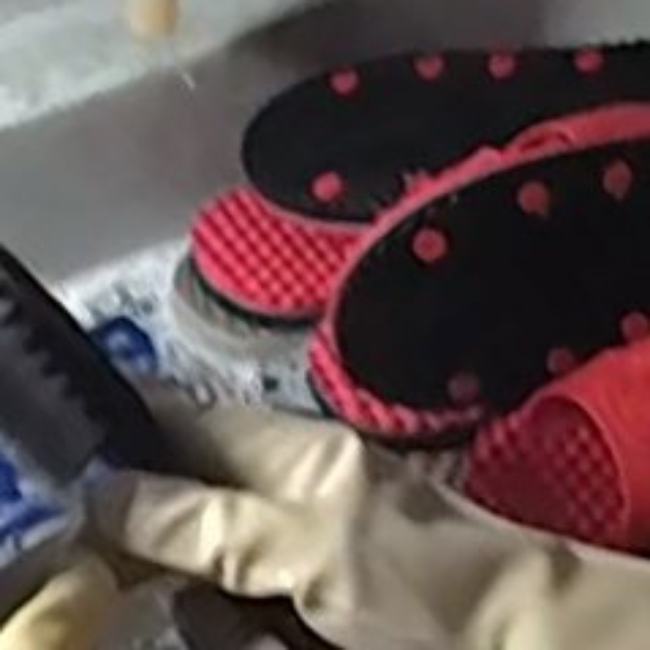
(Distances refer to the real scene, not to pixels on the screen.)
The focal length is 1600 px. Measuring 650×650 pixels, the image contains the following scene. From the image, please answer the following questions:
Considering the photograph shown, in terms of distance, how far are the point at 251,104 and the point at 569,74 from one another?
0.456 ft

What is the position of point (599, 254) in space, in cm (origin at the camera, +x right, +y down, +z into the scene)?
(12.4, -3.2, 71.6)

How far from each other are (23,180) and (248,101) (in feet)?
0.33

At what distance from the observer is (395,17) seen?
0.70 metres

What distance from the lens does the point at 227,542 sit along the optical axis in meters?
0.43

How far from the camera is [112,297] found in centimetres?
73.1

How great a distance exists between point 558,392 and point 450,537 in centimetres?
18.2

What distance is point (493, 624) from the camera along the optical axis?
43.0 centimetres

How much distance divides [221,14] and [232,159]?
0.205 feet

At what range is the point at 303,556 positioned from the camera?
1.389ft

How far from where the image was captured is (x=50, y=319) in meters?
0.46

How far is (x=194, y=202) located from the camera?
73.9cm

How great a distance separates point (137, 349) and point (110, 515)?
0.919 feet

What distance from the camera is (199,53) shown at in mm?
684

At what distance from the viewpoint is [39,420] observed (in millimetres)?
453

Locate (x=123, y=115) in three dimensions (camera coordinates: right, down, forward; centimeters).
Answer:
(-8.3, -8.7, 68.0)

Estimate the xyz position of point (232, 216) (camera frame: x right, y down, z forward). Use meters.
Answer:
(-0.040, -0.047, 0.702)
